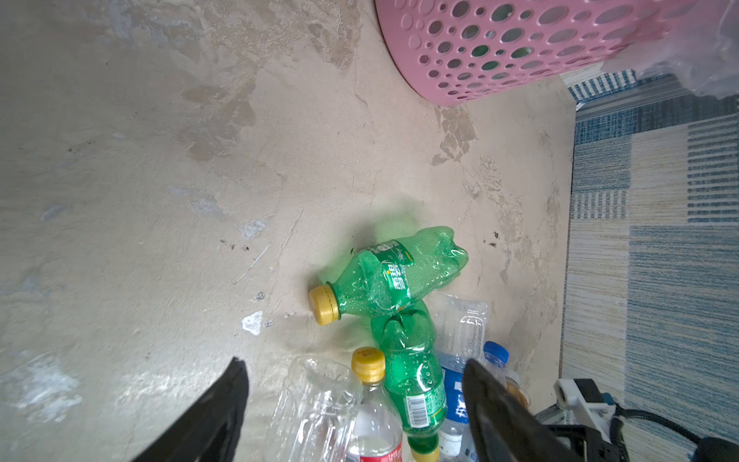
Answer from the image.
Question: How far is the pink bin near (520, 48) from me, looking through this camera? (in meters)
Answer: 0.221 meters

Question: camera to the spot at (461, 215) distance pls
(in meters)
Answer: 0.371 meters

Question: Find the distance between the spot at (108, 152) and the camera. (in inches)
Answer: 6.2 inches

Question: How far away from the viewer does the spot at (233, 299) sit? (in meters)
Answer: 0.197 meters

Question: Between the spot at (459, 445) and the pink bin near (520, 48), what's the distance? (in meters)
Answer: 0.379 meters

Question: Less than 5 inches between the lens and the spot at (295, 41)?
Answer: No

